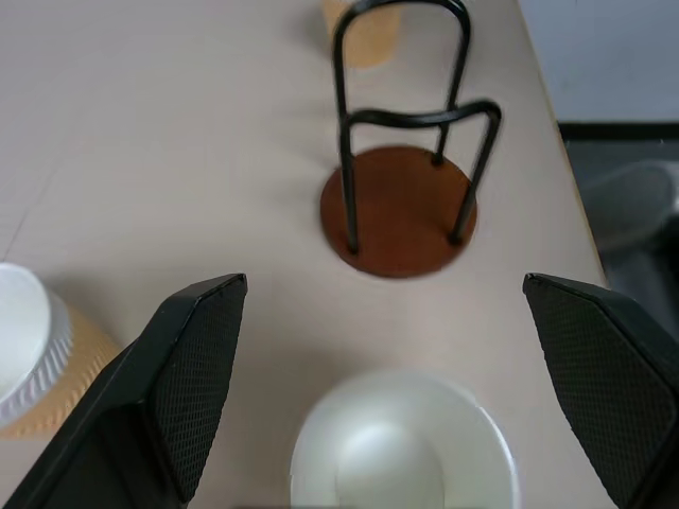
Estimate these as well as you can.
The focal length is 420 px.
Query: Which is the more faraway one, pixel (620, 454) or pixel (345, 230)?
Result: Pixel (345, 230)
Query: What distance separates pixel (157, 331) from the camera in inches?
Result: Approximately 2.7 inches
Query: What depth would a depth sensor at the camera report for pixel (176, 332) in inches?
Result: Approximately 2.6 inches
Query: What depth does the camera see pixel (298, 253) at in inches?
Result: Approximately 10.8 inches
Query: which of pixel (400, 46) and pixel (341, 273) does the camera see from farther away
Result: Pixel (400, 46)
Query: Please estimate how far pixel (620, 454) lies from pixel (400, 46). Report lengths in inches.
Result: Approximately 14.5 inches
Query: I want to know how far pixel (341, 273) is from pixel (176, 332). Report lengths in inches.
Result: Approximately 7.9 inches
